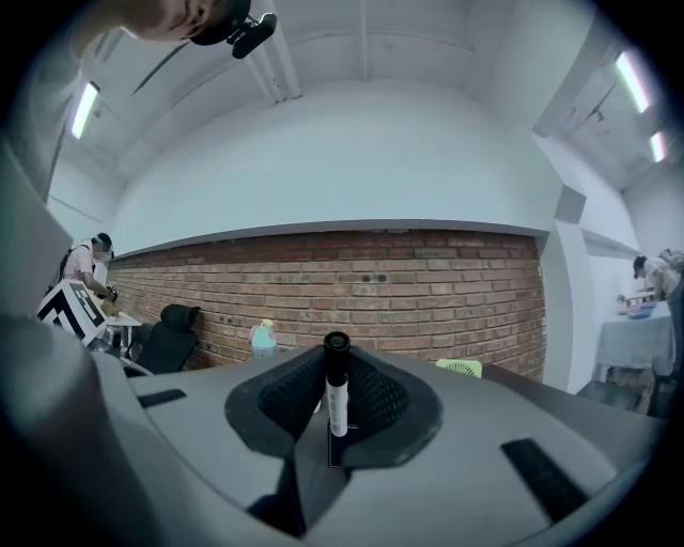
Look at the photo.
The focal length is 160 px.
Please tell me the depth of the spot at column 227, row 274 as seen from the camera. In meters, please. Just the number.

0.834

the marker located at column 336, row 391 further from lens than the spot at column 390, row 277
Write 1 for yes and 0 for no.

0

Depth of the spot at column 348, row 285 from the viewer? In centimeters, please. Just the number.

73.3

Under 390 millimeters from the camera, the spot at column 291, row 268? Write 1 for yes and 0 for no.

0

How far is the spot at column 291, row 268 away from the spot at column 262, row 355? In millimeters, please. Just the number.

451

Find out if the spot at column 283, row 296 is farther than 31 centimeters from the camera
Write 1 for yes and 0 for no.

1

